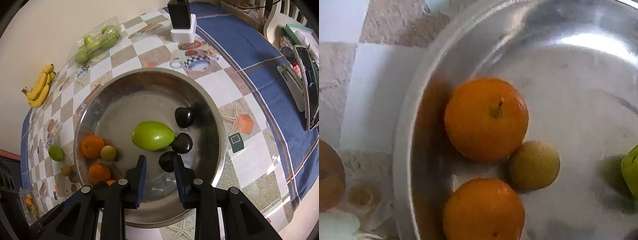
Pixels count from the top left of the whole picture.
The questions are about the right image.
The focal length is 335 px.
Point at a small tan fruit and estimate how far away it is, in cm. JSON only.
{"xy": [533, 166], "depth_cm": 15.9}
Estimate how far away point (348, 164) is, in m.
0.150
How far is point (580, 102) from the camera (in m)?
0.199
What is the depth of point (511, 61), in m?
0.184
